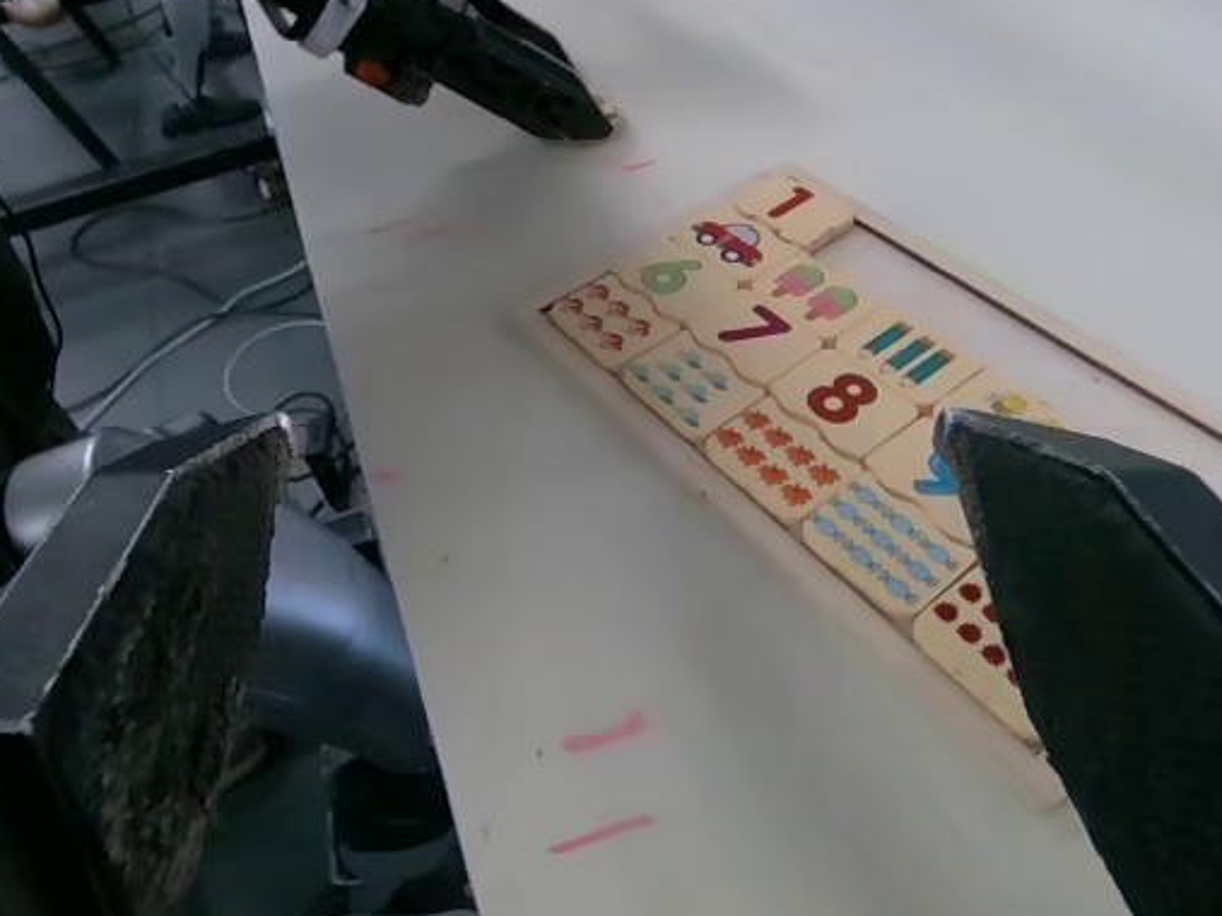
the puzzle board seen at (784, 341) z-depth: 0.288 metres
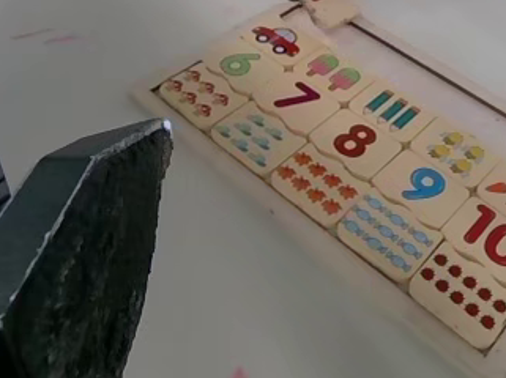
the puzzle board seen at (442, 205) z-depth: 0.254 metres
